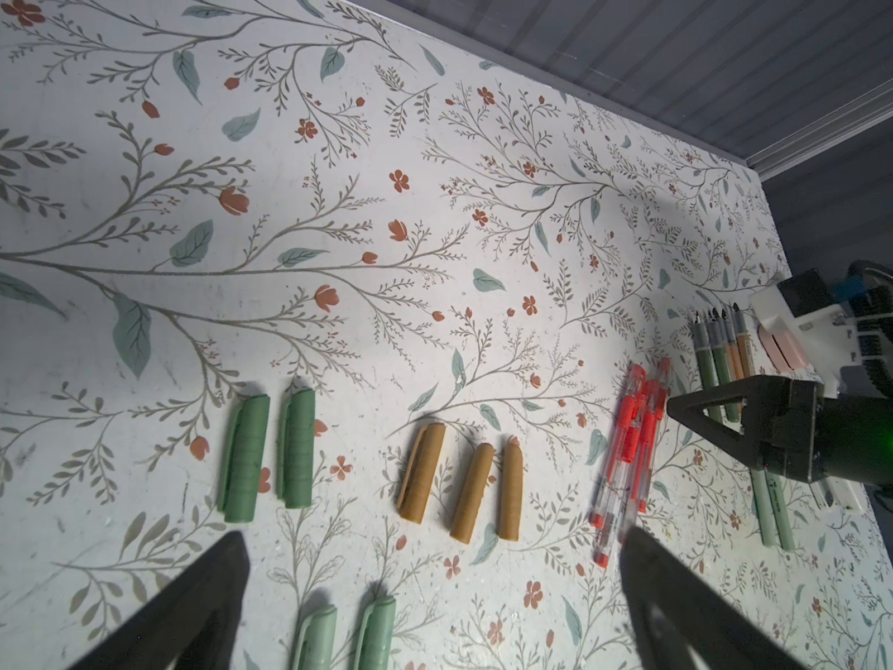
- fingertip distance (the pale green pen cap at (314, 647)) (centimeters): 14.0
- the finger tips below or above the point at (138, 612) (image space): above
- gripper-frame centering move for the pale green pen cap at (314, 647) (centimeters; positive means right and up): -5.7, -12.2
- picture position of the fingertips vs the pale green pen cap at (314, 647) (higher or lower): higher
